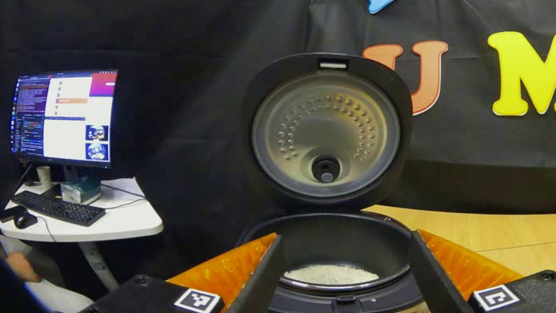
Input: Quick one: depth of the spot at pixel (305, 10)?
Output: 975 mm
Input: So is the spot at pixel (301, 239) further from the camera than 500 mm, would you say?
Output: No
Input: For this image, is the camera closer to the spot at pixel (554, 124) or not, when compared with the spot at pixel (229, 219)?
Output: Yes
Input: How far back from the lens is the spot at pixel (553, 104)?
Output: 356 mm
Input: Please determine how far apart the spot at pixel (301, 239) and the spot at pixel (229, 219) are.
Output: 732 mm
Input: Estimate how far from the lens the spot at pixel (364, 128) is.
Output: 318 mm
